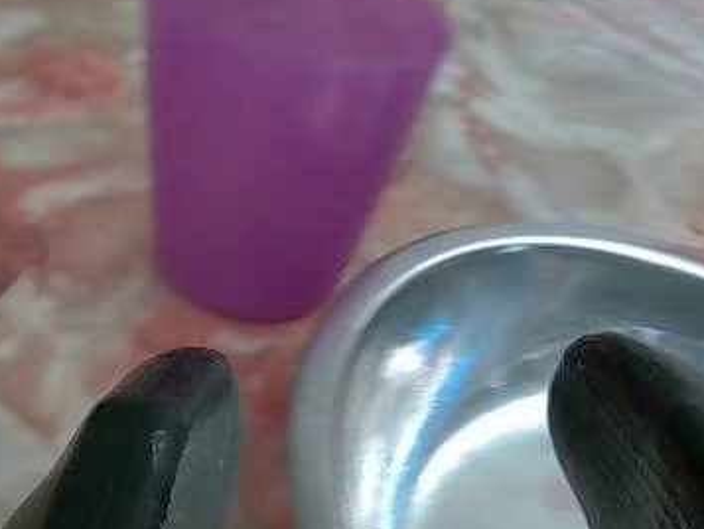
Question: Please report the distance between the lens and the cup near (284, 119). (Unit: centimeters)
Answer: about 15.8 cm

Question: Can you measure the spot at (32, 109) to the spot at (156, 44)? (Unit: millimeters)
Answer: about 123 mm

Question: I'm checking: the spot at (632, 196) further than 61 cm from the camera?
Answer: no

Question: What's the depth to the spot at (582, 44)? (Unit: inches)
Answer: about 19.3 in

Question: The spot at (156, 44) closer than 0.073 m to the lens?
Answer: no

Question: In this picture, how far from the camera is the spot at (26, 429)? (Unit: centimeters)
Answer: about 16.3 cm

